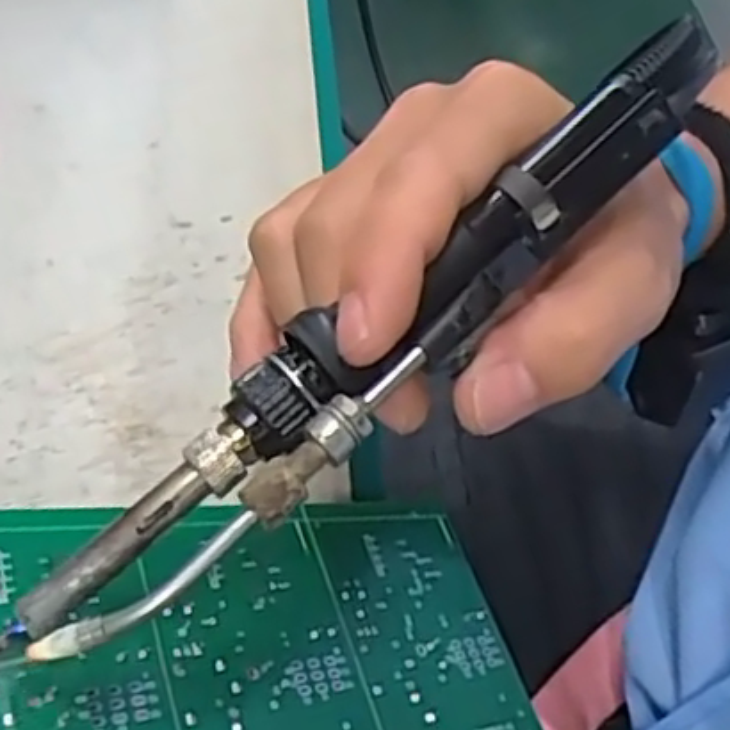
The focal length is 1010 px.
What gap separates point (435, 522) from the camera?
298mm

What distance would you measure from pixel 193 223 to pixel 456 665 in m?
0.164

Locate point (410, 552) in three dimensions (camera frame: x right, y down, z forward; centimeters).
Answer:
(1.2, 4.9, 28.5)

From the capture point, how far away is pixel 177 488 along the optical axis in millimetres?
207

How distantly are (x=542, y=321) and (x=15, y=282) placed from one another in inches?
7.15

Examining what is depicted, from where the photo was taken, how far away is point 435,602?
0.915 feet

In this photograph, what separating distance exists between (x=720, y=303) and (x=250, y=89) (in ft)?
0.608

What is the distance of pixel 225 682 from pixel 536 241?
118 mm

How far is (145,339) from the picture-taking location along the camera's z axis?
1.040ft

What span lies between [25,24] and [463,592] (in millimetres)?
269

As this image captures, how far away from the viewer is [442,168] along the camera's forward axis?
0.709 ft

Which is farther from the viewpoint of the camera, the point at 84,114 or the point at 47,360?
the point at 84,114

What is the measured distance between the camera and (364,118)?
1.641 ft

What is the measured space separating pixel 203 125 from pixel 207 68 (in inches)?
1.24

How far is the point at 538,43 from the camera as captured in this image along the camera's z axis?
81.6cm

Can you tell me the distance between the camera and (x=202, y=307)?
32.5 centimetres

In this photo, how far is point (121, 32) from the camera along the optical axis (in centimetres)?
38.8

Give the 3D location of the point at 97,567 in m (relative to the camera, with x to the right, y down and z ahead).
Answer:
(-0.052, 0.038, 0.202)

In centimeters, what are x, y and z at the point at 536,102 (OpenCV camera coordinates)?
(4.1, -6.3, 23.7)
